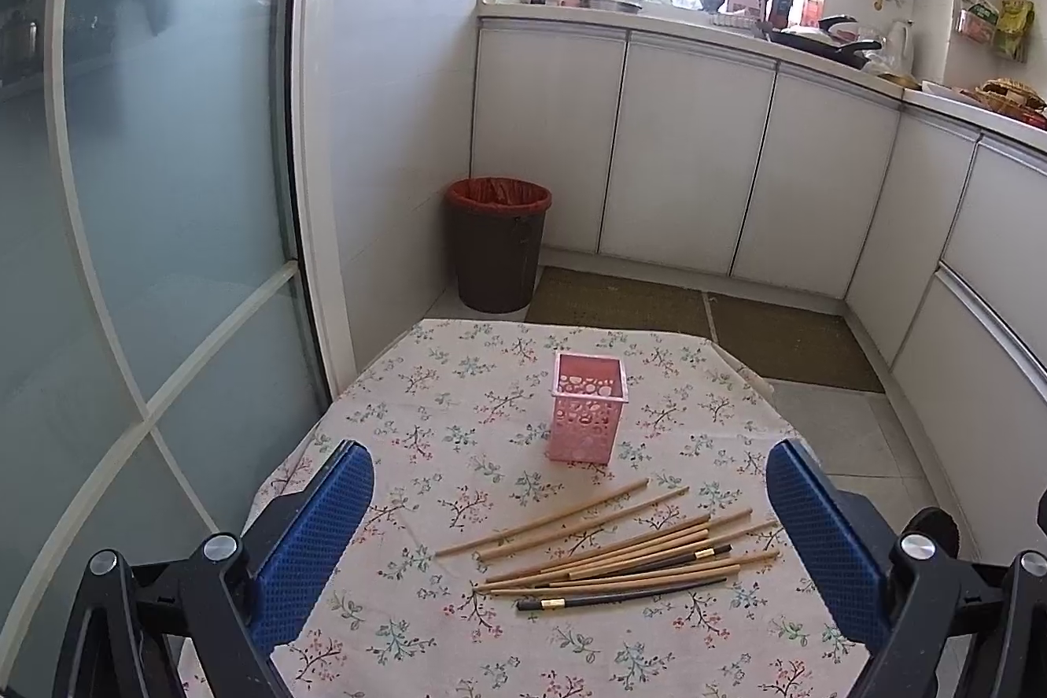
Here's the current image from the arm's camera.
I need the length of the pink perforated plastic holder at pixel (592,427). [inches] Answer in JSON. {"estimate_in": 4.6}
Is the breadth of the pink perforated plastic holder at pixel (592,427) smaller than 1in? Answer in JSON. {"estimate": false}
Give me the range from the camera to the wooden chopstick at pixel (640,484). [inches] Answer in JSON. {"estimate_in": 19.6}
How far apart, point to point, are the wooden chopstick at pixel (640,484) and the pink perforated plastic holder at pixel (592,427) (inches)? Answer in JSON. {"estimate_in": 3.3}
